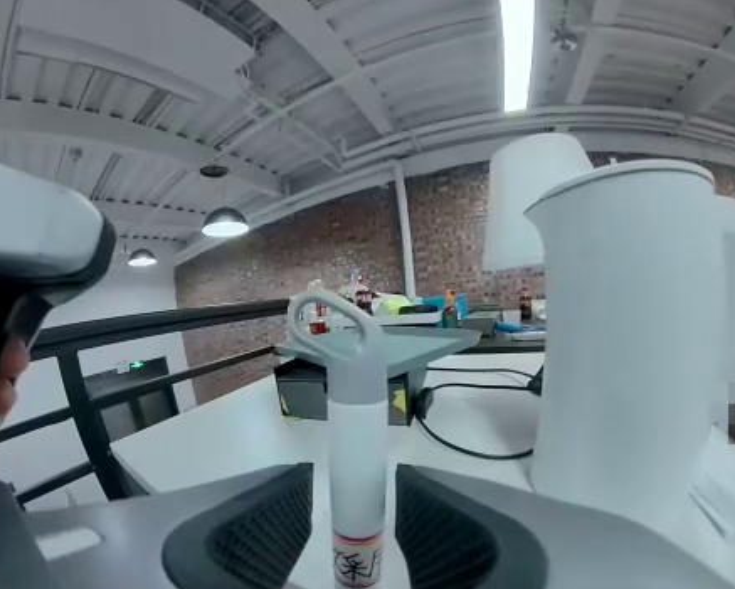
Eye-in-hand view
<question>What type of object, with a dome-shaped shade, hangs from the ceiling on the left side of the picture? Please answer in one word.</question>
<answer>Lamp</answer>
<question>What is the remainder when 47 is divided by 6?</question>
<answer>The remainder is 5.</answer>
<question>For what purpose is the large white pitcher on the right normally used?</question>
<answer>It is normally used for holding and pouring liquids.</answer>
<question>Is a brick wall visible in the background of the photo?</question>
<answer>Yes, a brick wall is visible in the background.</answer>
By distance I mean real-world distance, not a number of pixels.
<question>Measure how far point (280, 460) and point (401, 209) are from each other.</question>
<answer>approximately 2.85 meters</answer>
<question>how far away is point (179, 192) from the white handle at (355, 487)</question>
<answer>approximately 4.45 meters</answer>
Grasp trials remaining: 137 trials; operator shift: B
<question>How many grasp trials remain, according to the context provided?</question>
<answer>There are 137 trials remaining.</answer>
<question>Depth reading at point (179, 192)?</question>
<answer>approximately 3.19 meters</answer>
